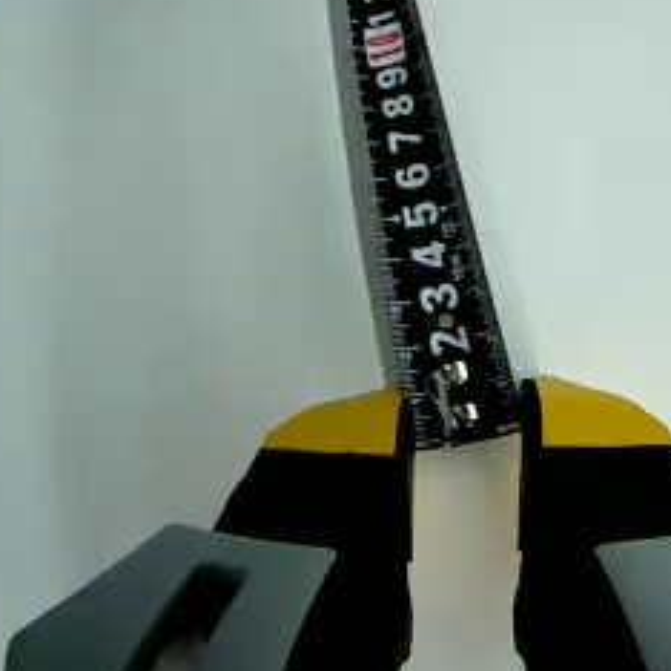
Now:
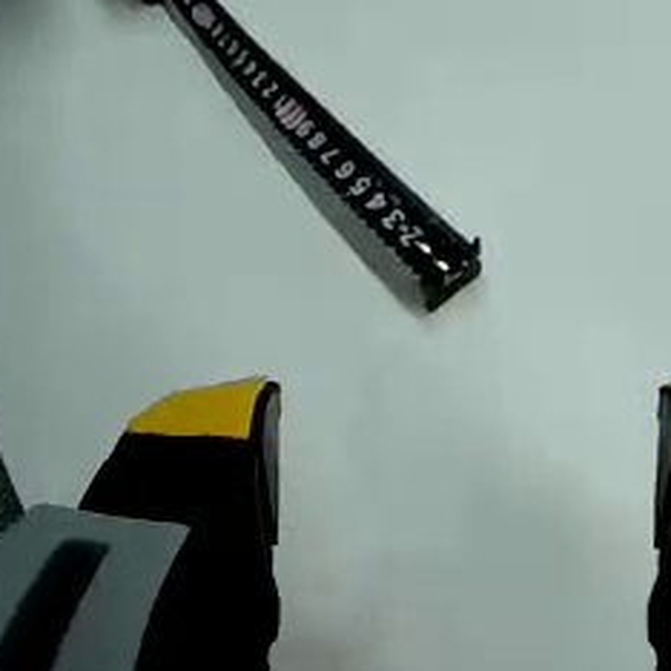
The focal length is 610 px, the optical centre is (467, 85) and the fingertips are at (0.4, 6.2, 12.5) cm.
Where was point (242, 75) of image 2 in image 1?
out of view
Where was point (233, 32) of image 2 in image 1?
out of view
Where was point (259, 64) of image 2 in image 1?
out of view
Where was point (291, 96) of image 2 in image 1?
[398, 15]
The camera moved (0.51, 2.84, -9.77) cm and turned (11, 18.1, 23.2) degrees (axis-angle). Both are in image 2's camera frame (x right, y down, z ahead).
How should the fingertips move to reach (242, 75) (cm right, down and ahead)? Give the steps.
In image 1: out of view, so can't triangulate
Estimated depth ≈ 27.1 cm
Right of the camera ≈ -10.5 cm
Down from the camera ≈ -0.4 cm
Offset = (right, down, depth) − fingertips = (-10.5, -0.4, 27.1) − (0.4, 6.2, 12.5) = (-10.9, -6.6, 14.6) cm
If I closed now, would that point be between the fingertips? no
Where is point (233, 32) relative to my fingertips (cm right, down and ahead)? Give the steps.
In image 1: out of view, so can't triangulate
Estimated depth ≈ 29.0 cm
Right of the camera ≈ -11.8 cm
Down from the camera ≈ -2.6 cm
Offset = (right, down, depth) − fingertips = (-11.8, -2.6, 29.0) − (0.4, 6.2, 12.5) = (-12.2, -8.8, 16.5) cm
If I closed now, would that point be between the fingertips? no
